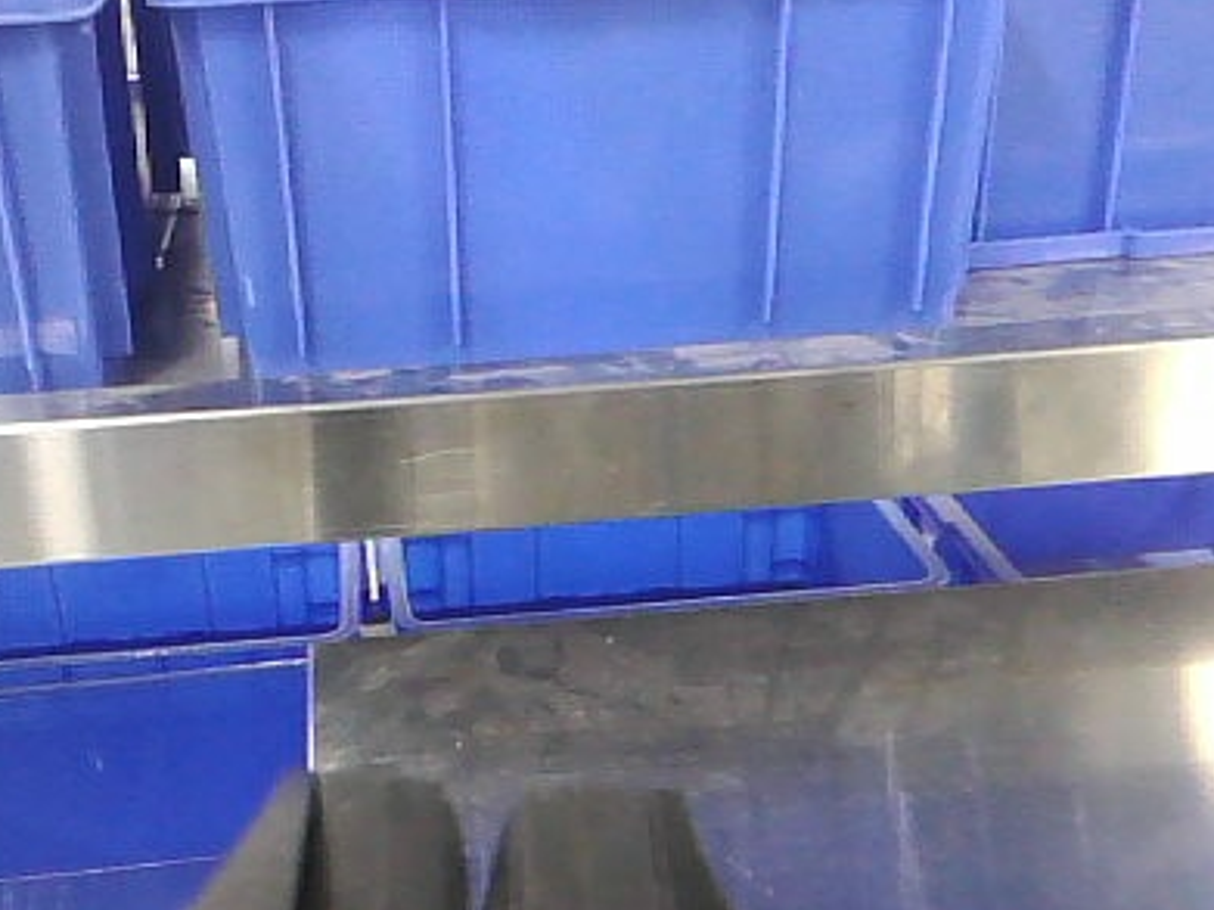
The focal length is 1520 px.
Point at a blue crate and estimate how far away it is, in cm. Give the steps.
Position in the image: (479, 150)
Edges: (193, 133), (989, 91)
Span in pixels = sqrt((989 - 193)**2 + (133 - 91)**2) = 797 px
Real span ~ 32.1 cm
Distance from the camera = focal length * real span / span in pixels = 1520 * 32.1 / 797 = 61.2 cm
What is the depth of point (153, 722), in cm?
113.0
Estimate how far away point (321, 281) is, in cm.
62.6
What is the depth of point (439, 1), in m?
0.582
